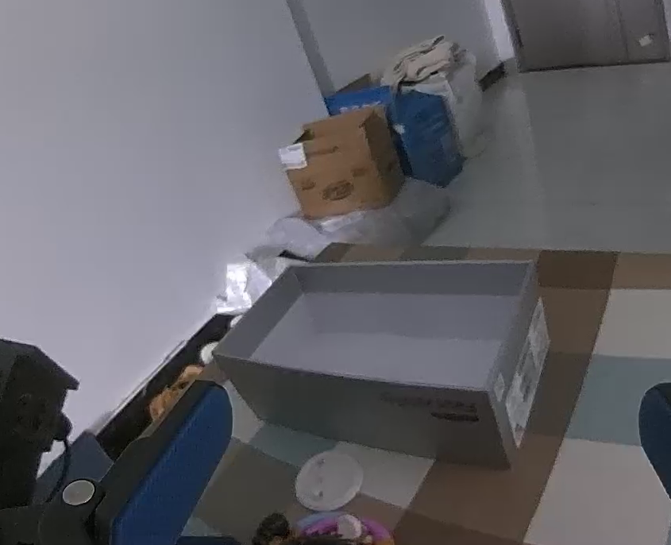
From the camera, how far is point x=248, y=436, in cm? Around 31.8cm.
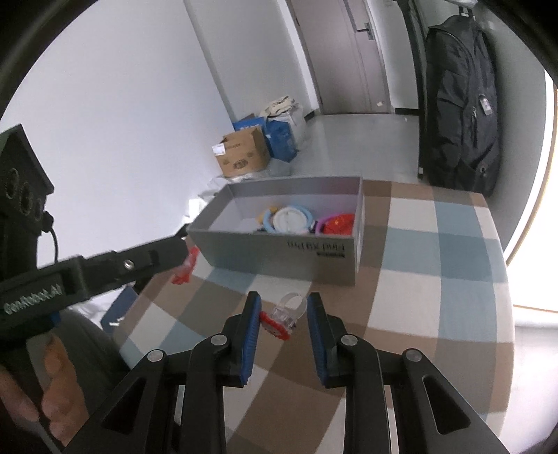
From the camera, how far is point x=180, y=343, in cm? Around 19.1cm.
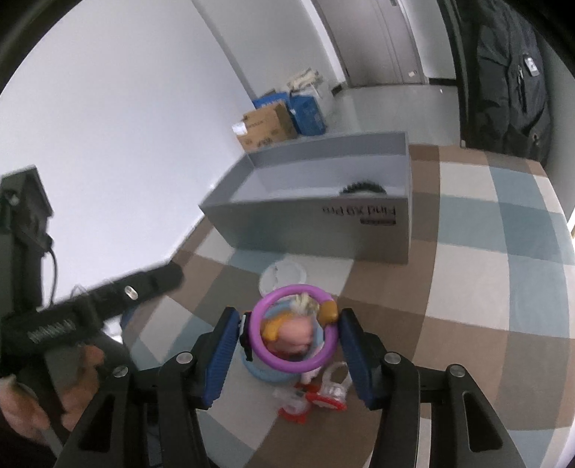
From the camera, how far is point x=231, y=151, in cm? Around 118.1cm.
